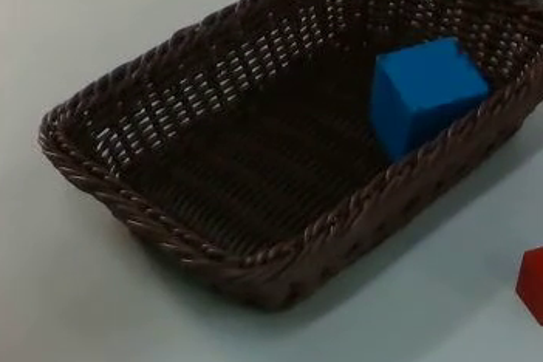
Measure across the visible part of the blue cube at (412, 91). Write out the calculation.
Physical size: about 6.5 cm
Edges: (371, 119), (465, 56)
Size in pixels = sqrt((465 - 371)^2 + (119 - 56)^2) = 113 px
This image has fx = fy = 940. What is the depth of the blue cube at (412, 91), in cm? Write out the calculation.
Depth = focal length * physical size / size in pixels = 940 * 6.5 / 113 = 54.1 cm
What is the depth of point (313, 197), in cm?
55.9
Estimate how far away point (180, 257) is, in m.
0.471
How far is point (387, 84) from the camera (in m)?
0.547
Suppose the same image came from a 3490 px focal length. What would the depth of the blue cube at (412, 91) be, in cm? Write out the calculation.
Depth = focal length * physical size / size in pixels = 3490 * 6.5 / 113 = 200.8 cm
